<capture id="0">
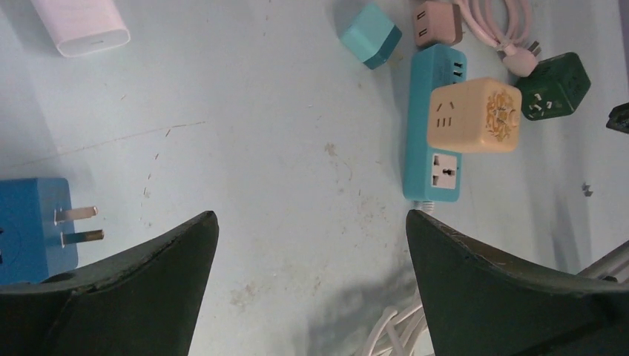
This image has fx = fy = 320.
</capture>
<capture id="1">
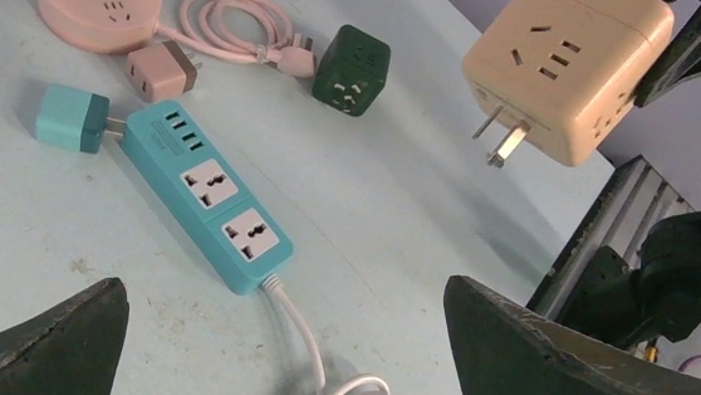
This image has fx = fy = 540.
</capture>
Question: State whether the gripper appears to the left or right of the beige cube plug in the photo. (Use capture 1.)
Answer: left

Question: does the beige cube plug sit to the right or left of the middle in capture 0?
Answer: right

